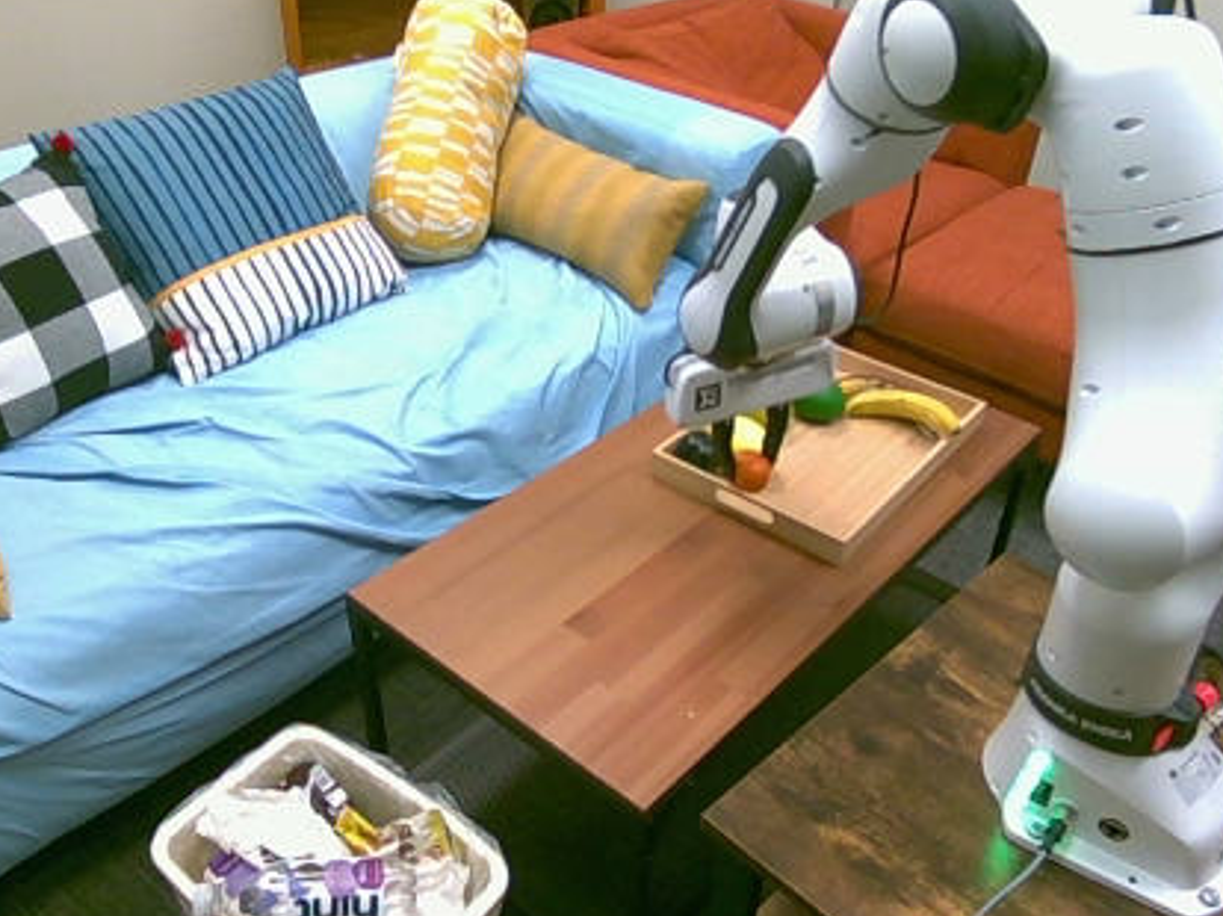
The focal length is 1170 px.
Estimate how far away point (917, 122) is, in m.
0.92
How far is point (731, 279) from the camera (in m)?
1.07
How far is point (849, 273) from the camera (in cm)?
112.4
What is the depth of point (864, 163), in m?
0.95
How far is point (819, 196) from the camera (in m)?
0.97
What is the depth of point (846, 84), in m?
0.94
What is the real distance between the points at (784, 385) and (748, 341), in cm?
23.4
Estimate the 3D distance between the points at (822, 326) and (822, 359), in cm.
18.2
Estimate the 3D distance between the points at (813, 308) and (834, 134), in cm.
20.3
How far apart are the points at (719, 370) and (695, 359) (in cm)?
2.9
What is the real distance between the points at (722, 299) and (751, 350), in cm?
5.5
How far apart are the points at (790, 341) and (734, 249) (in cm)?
11.8
